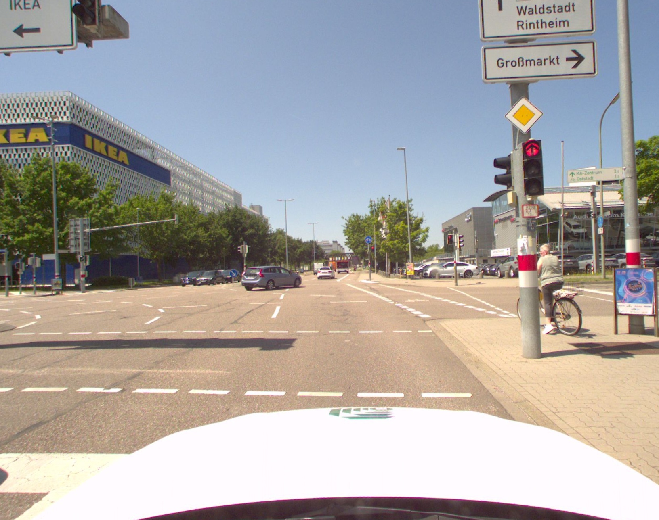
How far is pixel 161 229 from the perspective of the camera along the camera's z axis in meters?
54.4

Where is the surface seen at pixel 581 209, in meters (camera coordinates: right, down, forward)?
(27.07, -5.30, 39.97)

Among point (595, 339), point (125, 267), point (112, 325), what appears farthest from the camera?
point (125, 267)

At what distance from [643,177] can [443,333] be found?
59.4 ft

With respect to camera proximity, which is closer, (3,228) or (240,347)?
(240,347)

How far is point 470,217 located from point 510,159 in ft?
241

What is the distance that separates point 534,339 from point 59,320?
42.0 feet

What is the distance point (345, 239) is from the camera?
65.8 meters

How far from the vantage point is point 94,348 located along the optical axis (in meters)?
7.55

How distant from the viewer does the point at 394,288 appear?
21664mm

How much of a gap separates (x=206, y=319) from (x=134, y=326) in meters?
1.75

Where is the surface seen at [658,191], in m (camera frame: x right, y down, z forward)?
(16.19, -3.31, 18.09)

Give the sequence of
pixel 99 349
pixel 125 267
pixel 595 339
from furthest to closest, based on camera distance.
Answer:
pixel 125 267
pixel 99 349
pixel 595 339

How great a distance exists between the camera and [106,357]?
6.76 meters

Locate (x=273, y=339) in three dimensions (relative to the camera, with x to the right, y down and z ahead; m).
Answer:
(-1.07, 1.54, 7.83)

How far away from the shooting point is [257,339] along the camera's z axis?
7.87 m

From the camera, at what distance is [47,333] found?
974cm

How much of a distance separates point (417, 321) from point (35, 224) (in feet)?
155

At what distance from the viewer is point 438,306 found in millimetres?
12387

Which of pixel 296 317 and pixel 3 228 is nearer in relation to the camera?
pixel 296 317

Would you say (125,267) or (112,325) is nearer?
(112,325)

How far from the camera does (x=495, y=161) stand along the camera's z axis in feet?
20.3

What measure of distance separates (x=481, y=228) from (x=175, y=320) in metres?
70.7
